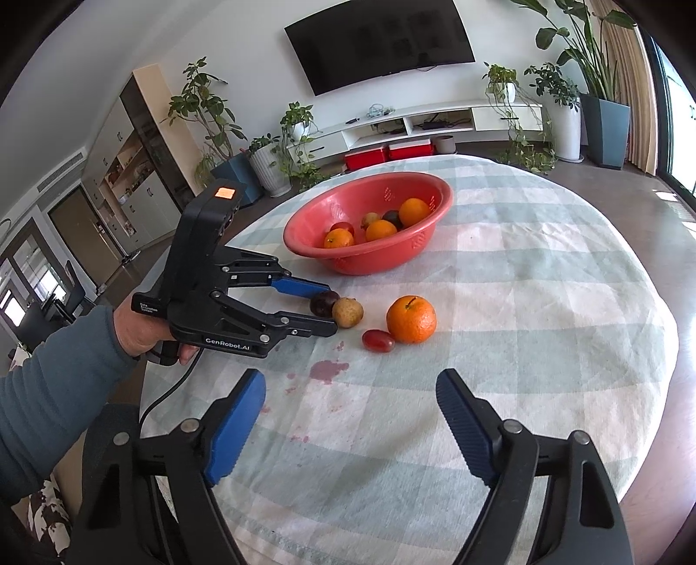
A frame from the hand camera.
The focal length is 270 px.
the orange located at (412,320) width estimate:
4 cm
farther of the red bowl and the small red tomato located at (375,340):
the red bowl
